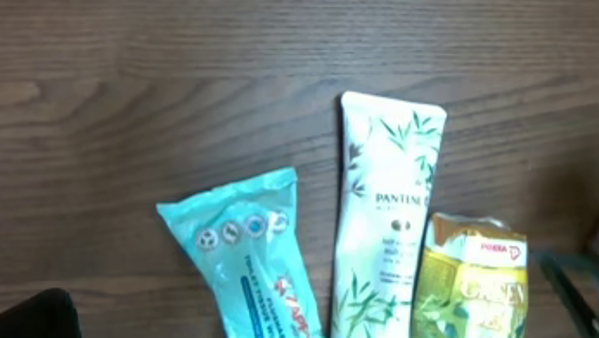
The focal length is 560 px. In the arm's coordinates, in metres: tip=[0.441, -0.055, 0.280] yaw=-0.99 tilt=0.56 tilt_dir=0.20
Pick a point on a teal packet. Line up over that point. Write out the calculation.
Teal packet: at (232, 224)
Going straight down, the gripper lands at: (266, 200)
Offset right in the picture ≈ -0.020 m
Offset up in the picture ≈ -0.014 m
Picture right, in the arm's axes = (cos(yaw), sin(yaw)) = (cos(-0.99), sin(-0.99)) = (0.549, -0.836)
Picture up, in the arm's axes = (-sin(yaw), cos(yaw)) = (0.836, 0.549)
Move = offset right · picture right + offset up · picture up = -0.020 · (0.549, -0.836) + (-0.014) · (0.836, 0.549) = (-0.023, 0.009) m
Target = tip + move = (0.441, -0.055) + (-0.023, 0.009) = (0.418, -0.046) m
Distance to move = √((-0.023)² + 0.009²) = 0.025 m
Lined up before moving (within 0.02 m)? 0.025 ≥ 0.02, so no
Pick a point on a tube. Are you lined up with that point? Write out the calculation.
Tube: at (390, 127)
Going straight down, the gripper lands at: (266, 200)
Offset right in the picture ≈ 0.080 m
Offset up in the picture ≈ 0.048 m
Picture right, in the arm's axes = (cos(yaw), sin(yaw)) = (cos(-0.99), sin(-0.99)) = (0.549, -0.836)
Picture up, in the arm's axes = (-sin(yaw), cos(yaw)) = (0.836, 0.549)
Move = offset right · picture right + offset up · picture up = 0.080 · (0.549, -0.836) + 0.048 · (0.836, 0.549) = (0.084, -0.041) m
Target = tip + move = (0.441, -0.055) + (0.084, -0.041) = (0.525, -0.096) m
Distance to move = √(0.084² + (-0.041)²) = 0.093 m
Lined up (within 0.02 m)? 0.093 ≥ 0.02, so no
